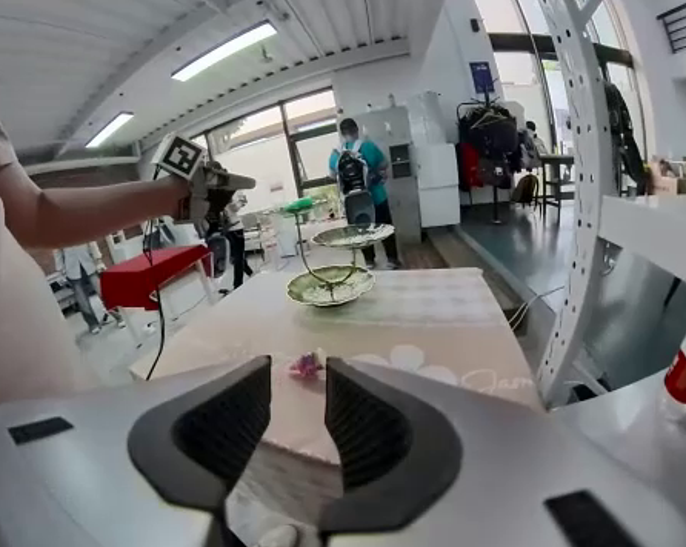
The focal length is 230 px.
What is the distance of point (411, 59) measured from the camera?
2.51 m

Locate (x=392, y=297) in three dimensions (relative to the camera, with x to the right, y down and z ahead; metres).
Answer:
(0.132, 0.063, 0.621)

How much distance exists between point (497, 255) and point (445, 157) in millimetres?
1435

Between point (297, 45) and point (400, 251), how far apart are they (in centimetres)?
300.4

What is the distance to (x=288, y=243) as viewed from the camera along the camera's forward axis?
3658 mm

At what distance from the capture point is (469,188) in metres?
2.87

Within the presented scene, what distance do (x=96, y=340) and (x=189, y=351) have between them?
8.753ft

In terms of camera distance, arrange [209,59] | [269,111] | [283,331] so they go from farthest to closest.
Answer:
1. [269,111]
2. [209,59]
3. [283,331]

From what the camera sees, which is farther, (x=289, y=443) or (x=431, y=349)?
(x=431, y=349)

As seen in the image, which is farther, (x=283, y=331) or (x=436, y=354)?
(x=283, y=331)

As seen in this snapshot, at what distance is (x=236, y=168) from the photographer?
375.8 centimetres

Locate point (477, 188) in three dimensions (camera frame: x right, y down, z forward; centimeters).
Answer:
(193.1, -114.4, 300.8)

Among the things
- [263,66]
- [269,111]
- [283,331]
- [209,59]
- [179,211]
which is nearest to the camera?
[179,211]

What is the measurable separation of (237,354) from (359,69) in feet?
12.64

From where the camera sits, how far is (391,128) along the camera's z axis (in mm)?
2631

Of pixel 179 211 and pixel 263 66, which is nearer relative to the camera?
pixel 179 211

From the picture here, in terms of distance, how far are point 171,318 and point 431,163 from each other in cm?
351.3

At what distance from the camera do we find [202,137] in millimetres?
3575

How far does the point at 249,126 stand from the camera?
342.5 centimetres

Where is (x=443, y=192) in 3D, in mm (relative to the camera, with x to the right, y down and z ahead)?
(1296, -985, 2787)

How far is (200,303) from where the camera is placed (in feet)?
7.85

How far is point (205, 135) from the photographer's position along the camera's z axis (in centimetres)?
356.0

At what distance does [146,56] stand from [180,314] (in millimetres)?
2786
